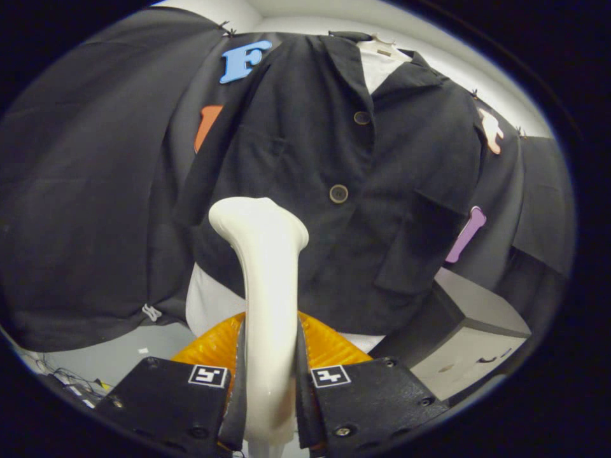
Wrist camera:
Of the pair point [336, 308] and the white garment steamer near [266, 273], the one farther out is point [336, 308].
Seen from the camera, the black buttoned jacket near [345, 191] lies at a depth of 9.3 in.
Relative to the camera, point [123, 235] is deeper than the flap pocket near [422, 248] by 15.9 in.
